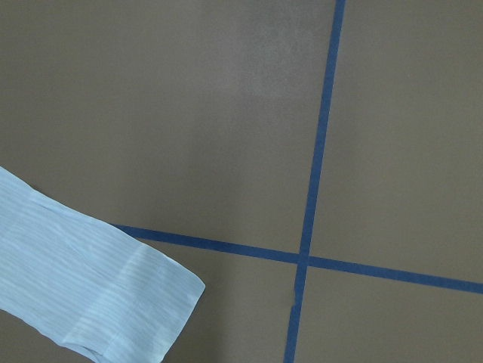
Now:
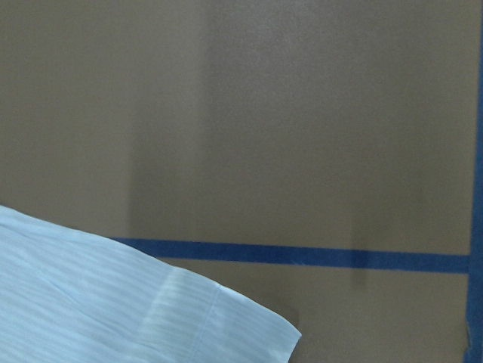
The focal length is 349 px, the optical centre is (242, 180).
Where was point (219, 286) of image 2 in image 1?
[165, 256]
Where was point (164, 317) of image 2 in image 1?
[132, 270]
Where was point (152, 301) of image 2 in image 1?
[127, 261]
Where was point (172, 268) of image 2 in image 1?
[141, 243]
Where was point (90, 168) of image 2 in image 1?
[105, 184]
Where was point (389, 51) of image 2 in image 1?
[269, 144]
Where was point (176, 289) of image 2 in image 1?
[141, 255]
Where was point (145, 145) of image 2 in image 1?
[137, 176]
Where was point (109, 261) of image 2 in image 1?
[107, 236]
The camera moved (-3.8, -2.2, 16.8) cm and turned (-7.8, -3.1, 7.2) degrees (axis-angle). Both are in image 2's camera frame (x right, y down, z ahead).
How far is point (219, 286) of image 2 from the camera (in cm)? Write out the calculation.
In image 1: (165, 256)
Lens distortion: small
With the camera's turn undone = (165, 256) rotated by (7.8, 3.1, -7.2) degrees = (193, 215)
Shift in y = 215 − 286 = -71 px
Pixels from centre = 215 − 180 = 35 px
Depth = (focal length × move down − pixels from centre × move ahead) ÷ shift = (349 × (-2.2) − 35 × 16.8) ÷ (-71) = (-767.8 − 588) ÷ (-71) = -1355.8 ÷ (-71) = 19.1 cm
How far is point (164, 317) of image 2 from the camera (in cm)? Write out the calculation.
In image 1: (132, 270)
Lens distortion: small
With the camera's turn undone = (132, 270) rotated by (7.8, 3.1, -7.2) degrees = (164, 231)
Shift in y = 231 − 317 = -86 px
Pixels from centre = 231 − 180 = 51 px
Depth = (focal length × move down − pixels from centre × move ahead) ÷ shift = (349 × (-2.2) − 51 × 16.8) ÷ (-86) = (-767.8 − 856.8) ÷ (-86) = -1624.6 ÷ (-86) = 18.9 cm
